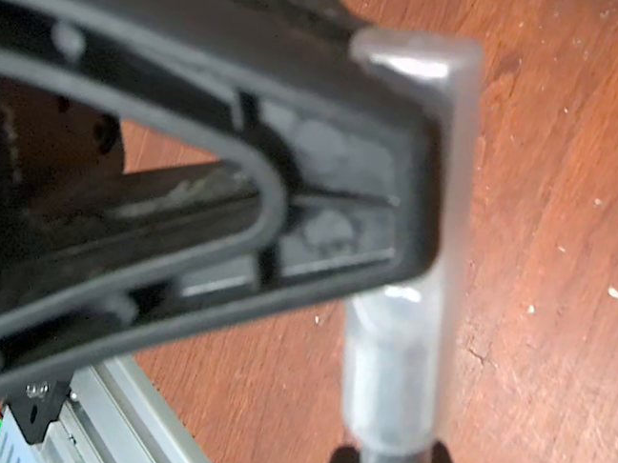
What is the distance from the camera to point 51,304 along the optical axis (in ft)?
0.252

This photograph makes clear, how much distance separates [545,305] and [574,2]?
0.301 ft

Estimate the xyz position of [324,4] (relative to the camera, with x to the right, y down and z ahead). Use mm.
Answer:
(2, -25, 74)

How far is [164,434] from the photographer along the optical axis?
34.3 centimetres

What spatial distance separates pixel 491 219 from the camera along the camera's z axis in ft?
0.704

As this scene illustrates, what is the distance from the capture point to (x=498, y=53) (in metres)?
0.212

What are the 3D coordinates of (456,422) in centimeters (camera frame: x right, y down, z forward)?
(5.1, 5.9, 22.5)

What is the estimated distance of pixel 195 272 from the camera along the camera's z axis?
0.251 feet

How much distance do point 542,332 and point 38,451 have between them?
12.86 inches

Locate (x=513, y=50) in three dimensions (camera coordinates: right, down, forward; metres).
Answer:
(0.071, -0.058, 0.208)

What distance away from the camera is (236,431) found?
1.007 feet

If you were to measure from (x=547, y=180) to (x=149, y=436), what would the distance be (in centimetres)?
24.0

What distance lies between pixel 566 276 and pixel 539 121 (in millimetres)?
47

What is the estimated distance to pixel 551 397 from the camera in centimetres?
20.1

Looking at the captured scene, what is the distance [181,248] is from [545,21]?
0.555 feet

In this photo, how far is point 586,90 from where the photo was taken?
190 mm

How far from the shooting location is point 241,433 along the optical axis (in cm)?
30.4
